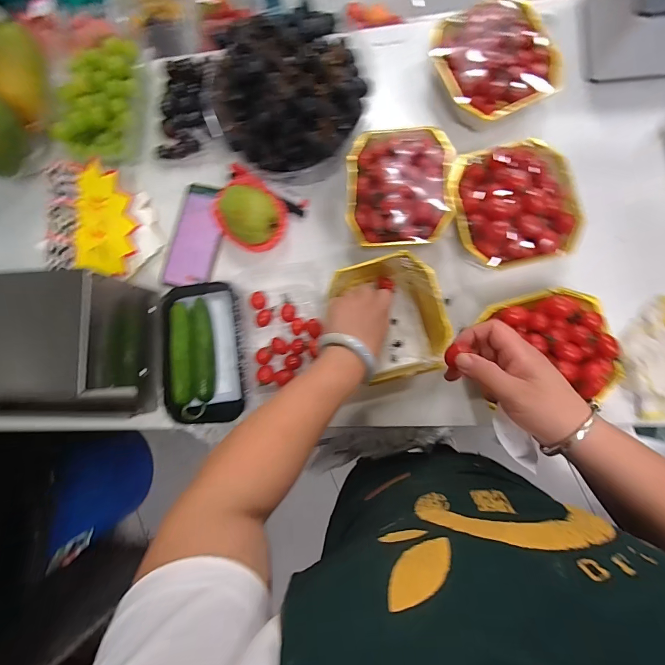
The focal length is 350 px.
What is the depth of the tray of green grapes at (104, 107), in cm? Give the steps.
Edges: (109, 37), (108, 164)
Real size across the view ≈ 20.0 cm
Size in pixels = √((109 - 108)² + (164 - 37)²) = 127 px
Distance from the camera = focal length × real size / size in pixels = 350 × 20.0 / 127 = 55.1 cm
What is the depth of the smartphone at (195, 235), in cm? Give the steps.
Edges: (212, 187), (182, 286)
Real size across the view ≈ 15.8 cm
Size in pixels = √((212 - 182)² + (286 - 187)²) = 103 px
Distance from the camera = focal length × real size / size in pixels = 350 × 15.8 / 103 = 53.7 cm
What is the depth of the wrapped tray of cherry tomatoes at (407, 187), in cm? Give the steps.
Edges: (401, 128), (401, 246)
Real size across the view ≈ 15.9 cm
Size in pixels = 246 - 128 = 118 px
Distance from the camera = focal length × real size / size in pixels = 350 × 15.9 / 118 = 47.2 cm
